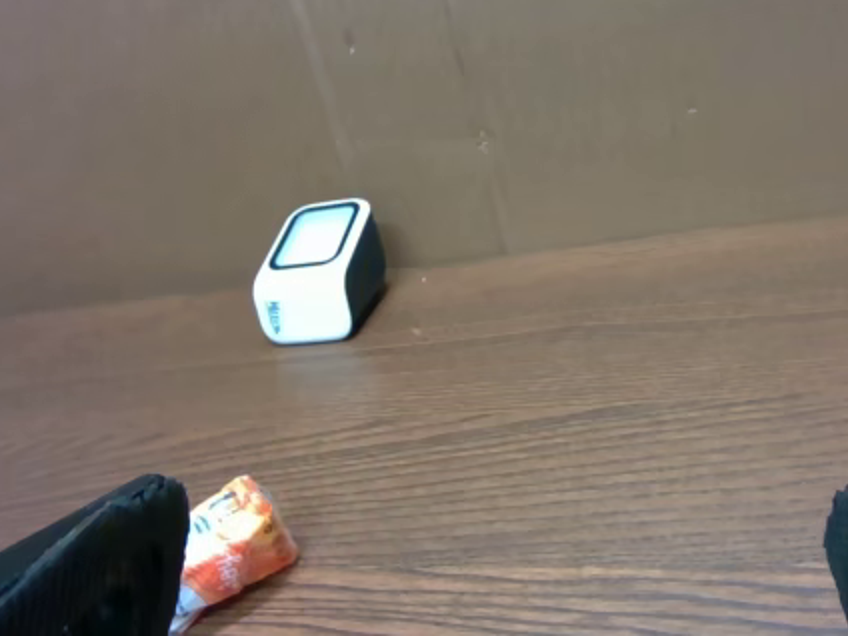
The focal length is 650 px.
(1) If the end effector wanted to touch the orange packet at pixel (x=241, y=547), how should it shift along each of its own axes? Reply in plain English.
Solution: In the end effector's own frame, reaching the orange packet at pixel (x=241, y=547) takes a move of 138 millimeters to the left, 180 millimeters down and 157 millimeters forward.
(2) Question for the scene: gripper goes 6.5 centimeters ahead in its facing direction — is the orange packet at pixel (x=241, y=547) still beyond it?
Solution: yes
